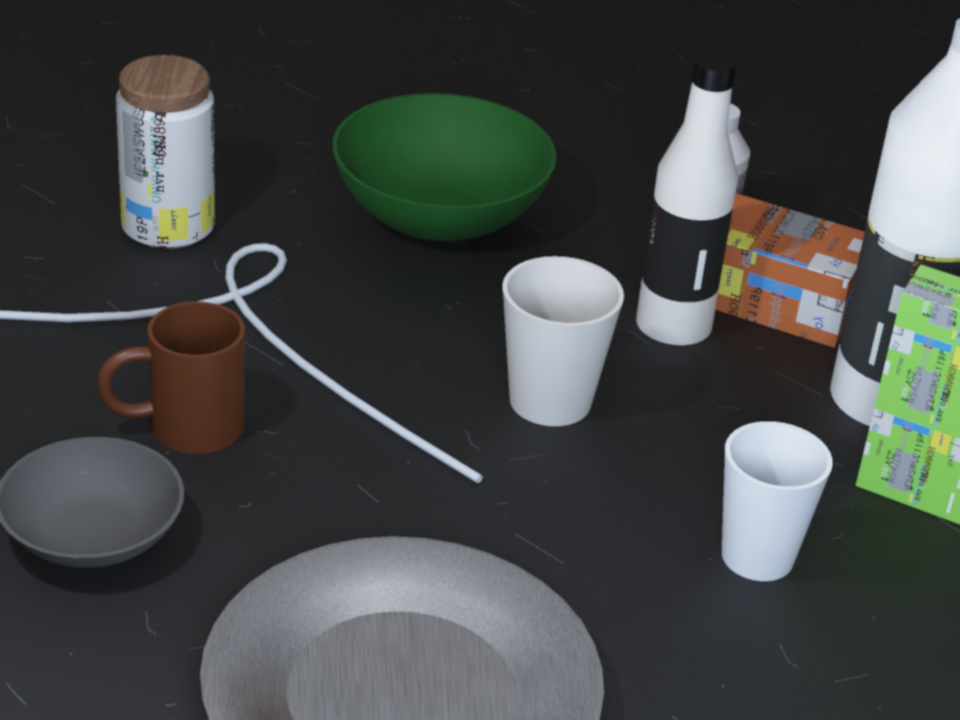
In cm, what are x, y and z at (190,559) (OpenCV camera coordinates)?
(-19.1, 13.1, 130.3)

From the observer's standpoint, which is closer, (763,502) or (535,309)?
(763,502)

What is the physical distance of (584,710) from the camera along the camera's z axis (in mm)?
1193

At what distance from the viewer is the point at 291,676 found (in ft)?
3.999

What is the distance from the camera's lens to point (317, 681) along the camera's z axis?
3.993 feet

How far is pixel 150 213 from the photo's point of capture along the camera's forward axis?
5.146ft

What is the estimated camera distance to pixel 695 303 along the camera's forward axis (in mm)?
1517

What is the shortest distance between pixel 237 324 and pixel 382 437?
0.133m

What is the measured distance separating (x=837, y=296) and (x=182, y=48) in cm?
69.8

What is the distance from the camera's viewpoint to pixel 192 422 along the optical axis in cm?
137.4

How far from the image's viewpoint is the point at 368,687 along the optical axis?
3.990 ft

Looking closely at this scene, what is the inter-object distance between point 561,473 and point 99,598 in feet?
1.108

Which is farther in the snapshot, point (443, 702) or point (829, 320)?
point (829, 320)

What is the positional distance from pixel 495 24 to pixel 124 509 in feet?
2.622

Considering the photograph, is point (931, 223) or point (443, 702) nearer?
point (443, 702)

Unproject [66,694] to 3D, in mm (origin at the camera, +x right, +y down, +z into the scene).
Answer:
(-250, 203, 1199)

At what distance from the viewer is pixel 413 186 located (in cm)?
169.0
